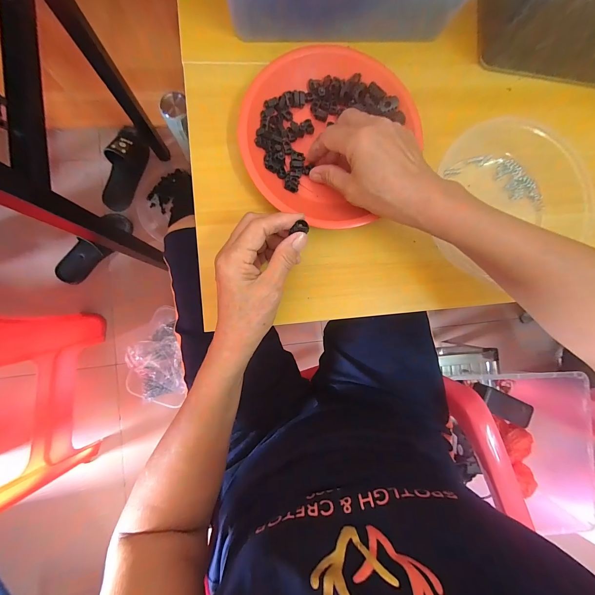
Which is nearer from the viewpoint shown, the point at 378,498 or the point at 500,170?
the point at 378,498

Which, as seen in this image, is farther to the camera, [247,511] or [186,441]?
[247,511]

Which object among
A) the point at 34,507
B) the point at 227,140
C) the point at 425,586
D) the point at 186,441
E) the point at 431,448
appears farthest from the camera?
the point at 34,507

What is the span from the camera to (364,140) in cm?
24.1

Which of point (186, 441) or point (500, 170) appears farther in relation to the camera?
point (500, 170)

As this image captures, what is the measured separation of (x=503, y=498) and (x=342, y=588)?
329mm

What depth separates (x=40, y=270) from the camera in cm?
78.1

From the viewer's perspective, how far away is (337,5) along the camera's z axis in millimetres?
299

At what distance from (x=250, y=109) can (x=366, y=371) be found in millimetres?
382

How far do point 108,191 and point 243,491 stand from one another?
826 mm

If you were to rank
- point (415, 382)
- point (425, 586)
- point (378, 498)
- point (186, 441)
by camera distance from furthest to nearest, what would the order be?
point (415, 382)
point (186, 441)
point (378, 498)
point (425, 586)

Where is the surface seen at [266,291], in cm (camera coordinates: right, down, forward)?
(-2.7, -0.5, 24.4)

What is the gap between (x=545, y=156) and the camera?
328mm

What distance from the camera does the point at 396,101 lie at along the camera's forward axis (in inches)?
12.10

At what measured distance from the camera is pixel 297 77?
310mm

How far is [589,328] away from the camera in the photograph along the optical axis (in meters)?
0.217

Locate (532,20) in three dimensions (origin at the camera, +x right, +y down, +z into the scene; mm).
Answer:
(239, -281, 283)

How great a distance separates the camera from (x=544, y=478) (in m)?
0.610

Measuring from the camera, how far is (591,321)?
214 millimetres

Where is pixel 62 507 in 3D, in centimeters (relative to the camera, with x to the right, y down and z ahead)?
(-73.4, 65.6, 87.3)

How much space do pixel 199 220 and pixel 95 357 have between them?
2.170 feet

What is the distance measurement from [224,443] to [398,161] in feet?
1.075

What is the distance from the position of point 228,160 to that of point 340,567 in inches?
14.62
